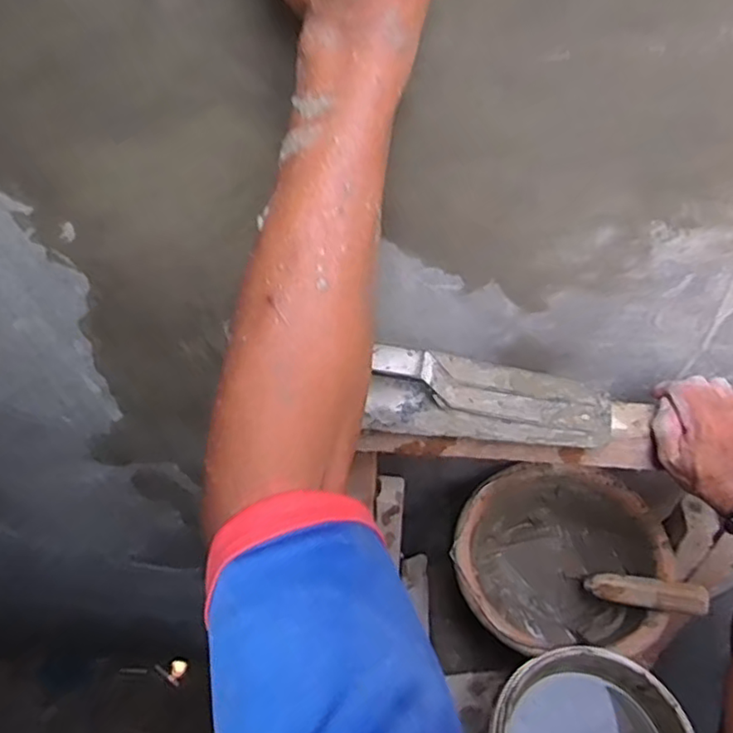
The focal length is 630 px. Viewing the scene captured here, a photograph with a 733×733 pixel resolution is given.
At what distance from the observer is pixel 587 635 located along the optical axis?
0.801m

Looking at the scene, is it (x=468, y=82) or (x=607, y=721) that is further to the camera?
(x=607, y=721)

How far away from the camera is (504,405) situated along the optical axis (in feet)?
1.930

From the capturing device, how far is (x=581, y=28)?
1.197 ft

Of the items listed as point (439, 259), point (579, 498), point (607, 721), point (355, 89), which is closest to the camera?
point (355, 89)

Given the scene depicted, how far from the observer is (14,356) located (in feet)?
2.458

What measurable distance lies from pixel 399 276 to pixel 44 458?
0.741 m

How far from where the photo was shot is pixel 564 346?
0.632 metres

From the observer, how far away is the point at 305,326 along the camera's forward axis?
0.940 ft

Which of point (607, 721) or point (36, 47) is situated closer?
point (36, 47)

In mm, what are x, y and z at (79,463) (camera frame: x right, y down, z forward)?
(-468, 159, 1031)

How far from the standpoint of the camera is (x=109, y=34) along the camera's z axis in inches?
15.53

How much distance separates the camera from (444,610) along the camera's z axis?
0.918 metres

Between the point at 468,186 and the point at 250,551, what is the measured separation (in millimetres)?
316

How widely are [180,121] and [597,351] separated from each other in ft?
1.441

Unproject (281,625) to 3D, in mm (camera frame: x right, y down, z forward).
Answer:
(-32, 97, 237)

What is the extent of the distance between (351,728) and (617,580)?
63.5 cm

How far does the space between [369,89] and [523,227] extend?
243 mm

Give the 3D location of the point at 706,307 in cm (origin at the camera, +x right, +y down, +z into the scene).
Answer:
(30.4, -5.3, 56.5)

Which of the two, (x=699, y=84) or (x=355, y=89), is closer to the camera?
(x=355, y=89)

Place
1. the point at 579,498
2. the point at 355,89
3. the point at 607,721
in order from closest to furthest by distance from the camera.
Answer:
the point at 355,89 → the point at 607,721 → the point at 579,498

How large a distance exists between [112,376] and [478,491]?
483 mm

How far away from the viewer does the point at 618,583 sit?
2.452ft
